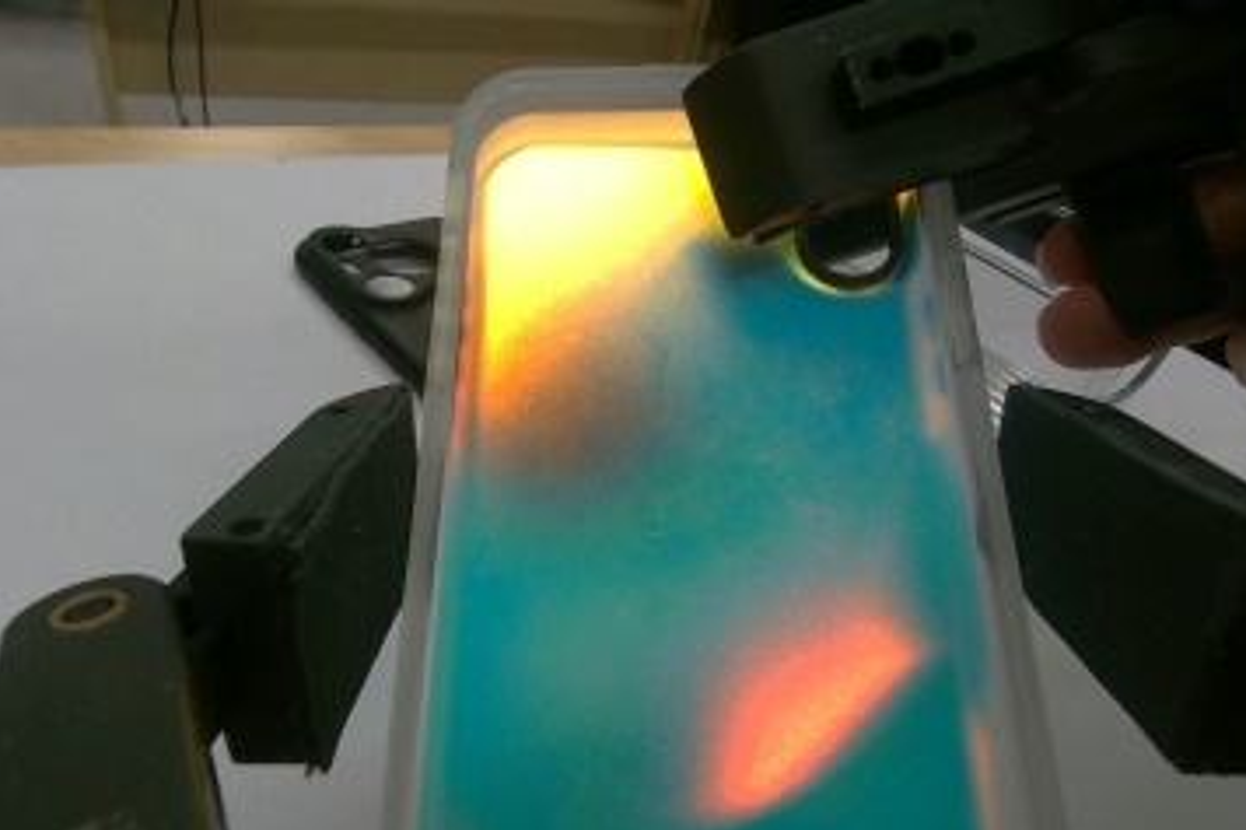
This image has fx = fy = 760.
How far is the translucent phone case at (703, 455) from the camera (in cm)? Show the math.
Physical size ≈ 6.5 cm
Edges: (425, 455), (992, 455)
Size in the image = 992 - 425 = 567 px
Depth = focal length × physical size / size in the image = 760 × 6.5 / 567 = 8.7 cm
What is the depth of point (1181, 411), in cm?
36.0
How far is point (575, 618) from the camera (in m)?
0.083
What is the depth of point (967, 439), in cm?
8.6
